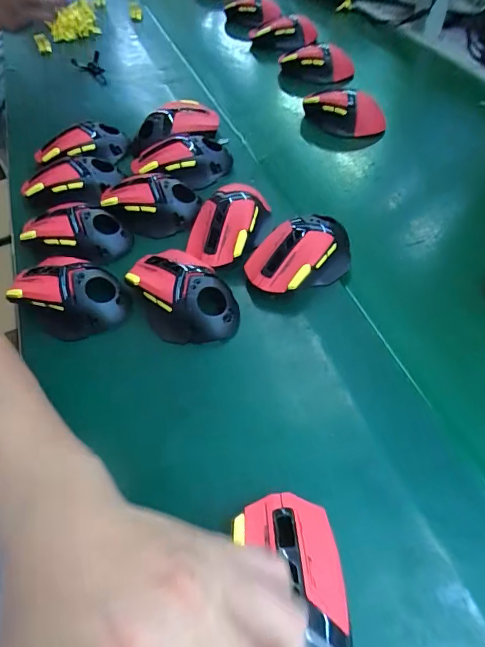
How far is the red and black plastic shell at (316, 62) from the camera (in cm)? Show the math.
Edges: (278, 64), (353, 64)
True size ≈ 12.2 cm
Size in pixels = 353 − 278 = 75 px
Focal length ≈ 410 px
Distance = focal length × true size / size in pixels = 410 × 12.2 / 75 = 66.7 cm
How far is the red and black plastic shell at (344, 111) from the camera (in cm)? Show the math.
Edges: (304, 114), (384, 114)
True size ≈ 11.0 cm
Size in pixels = 384 − 304 = 80 px
Distance = focal length × true size / size in pixels = 410 × 11.0 / 80 = 56.4 cm
